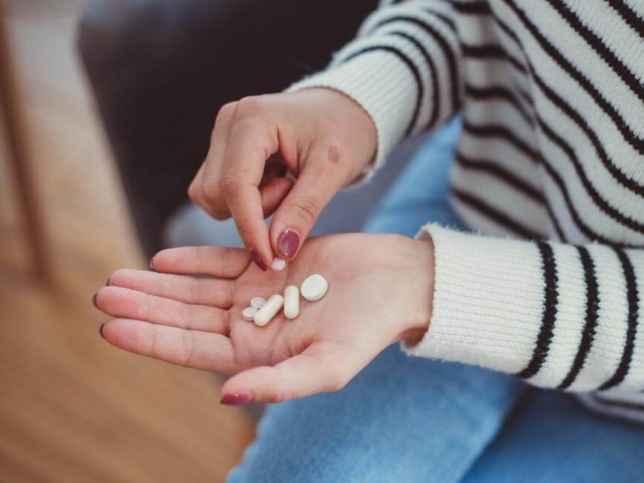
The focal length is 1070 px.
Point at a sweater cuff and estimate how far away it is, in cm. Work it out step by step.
Location: (481, 300)
Edges: (480, 236), (484, 366)
Size in pixels = √((484 − 480)² + (366 − 236)²) = 130 px
Physical size ≈ 6.9 cm
Distance = focal length × physical size ÷ size in pixels = 1070 × 6.9 ÷ 130 = 56.8 cm
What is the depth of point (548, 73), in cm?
60.0
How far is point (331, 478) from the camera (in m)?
0.60
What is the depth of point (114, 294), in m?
0.54
